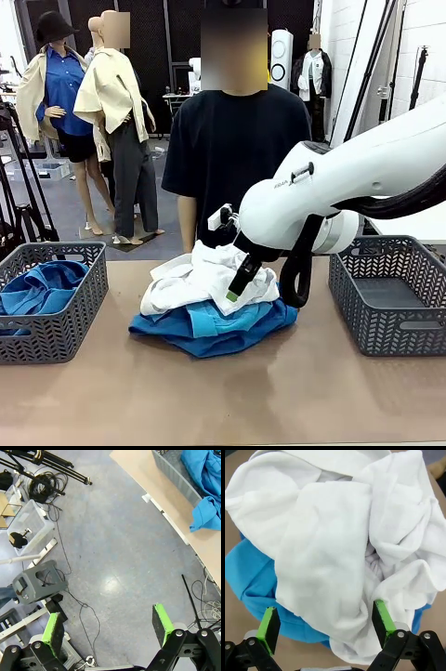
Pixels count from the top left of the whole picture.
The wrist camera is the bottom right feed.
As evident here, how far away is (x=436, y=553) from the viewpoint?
13.4 centimetres

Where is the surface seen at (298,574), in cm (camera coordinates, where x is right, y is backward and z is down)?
(-2.7, -12.3, 1.0)

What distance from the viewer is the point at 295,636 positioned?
0.174 metres

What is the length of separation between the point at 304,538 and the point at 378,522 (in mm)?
56

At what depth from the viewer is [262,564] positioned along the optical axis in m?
0.165

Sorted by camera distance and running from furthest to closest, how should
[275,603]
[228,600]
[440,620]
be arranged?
[440,620] → [228,600] → [275,603]

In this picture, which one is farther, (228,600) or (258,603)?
(228,600)

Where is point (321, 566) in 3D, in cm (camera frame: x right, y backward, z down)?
(-1.0, -12.0, 0.4)

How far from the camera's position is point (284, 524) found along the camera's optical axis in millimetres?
138

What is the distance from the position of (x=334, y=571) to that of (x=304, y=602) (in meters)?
0.040

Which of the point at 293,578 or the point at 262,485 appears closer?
the point at 293,578

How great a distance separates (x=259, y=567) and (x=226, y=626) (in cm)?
17.1

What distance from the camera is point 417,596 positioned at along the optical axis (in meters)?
0.135

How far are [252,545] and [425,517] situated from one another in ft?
0.549

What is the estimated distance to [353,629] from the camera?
134 mm

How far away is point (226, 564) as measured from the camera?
0.151m

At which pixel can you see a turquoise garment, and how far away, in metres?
[251,583], 0.160 metres

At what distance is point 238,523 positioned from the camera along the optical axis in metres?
0.141
